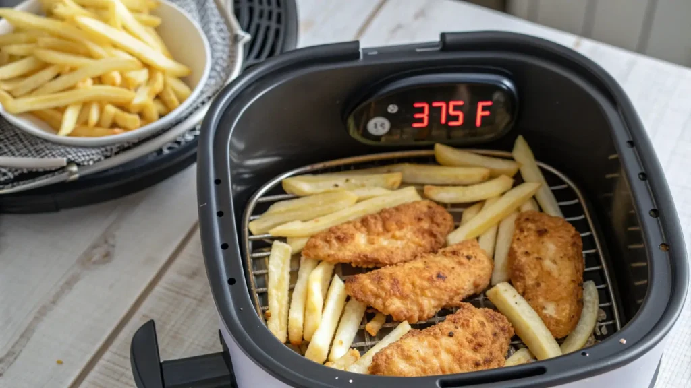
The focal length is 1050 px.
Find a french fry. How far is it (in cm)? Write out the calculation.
Pixel: (346, 213)
Edges: (268, 232), (416, 192)
Span in the image = sqrt((416 - 268)^2 + (232 - 192)^2) = 153 px
True span: about 8.3 cm
Distance = focal length * true span / span in the image = 1050 * 8.3 / 153 = 57.0 cm
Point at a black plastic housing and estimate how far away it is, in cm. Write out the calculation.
Pixel: (546, 118)
Edges: (201, 153), (674, 211)
Span in the image = sqrt((674 - 201)^2 + (211 - 153)^2) = 477 px
True span: about 25.3 cm
Distance = focal length * true span / span in the image = 1050 * 25.3 / 477 = 55.7 cm
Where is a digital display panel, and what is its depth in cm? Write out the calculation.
Pixel: (436, 110)
Edges: (347, 120), (515, 102)
Span in the image = sqrt((515 - 347)^2 + (120 - 102)^2) = 169 px
True span: about 9.3 cm
Distance = focal length * true span / span in the image = 1050 * 9.3 / 169 = 57.8 cm
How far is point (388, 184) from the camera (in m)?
0.59
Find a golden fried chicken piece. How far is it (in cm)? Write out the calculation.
Pixel: (383, 236)
Edges: (302, 253), (453, 221)
Span in the image = sqrt((453 - 302)^2 + (253 - 221)^2) = 154 px
True span: about 8.3 cm
Distance = focal length * true span / span in the image = 1050 * 8.3 / 154 = 56.6 cm
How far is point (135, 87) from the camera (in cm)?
61.4
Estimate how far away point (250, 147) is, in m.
0.57
